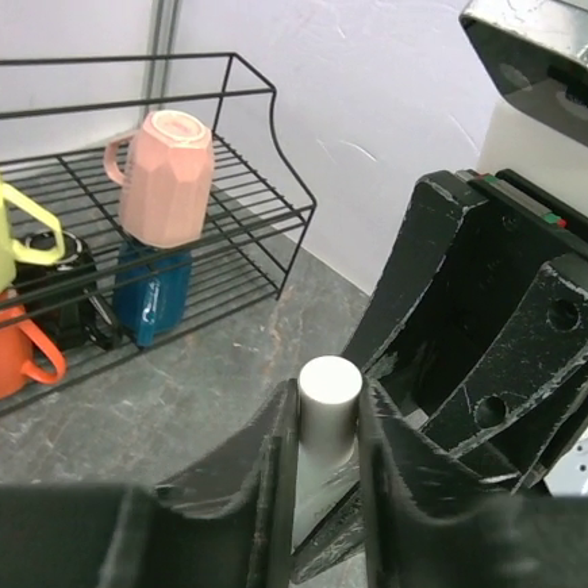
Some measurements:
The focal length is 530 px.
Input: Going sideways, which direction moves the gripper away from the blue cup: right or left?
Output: Right.
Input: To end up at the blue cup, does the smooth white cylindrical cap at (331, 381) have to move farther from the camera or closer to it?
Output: Farther.
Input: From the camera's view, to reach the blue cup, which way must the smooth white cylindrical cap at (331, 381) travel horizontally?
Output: Left.
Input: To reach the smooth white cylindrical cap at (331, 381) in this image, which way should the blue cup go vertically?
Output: Down.
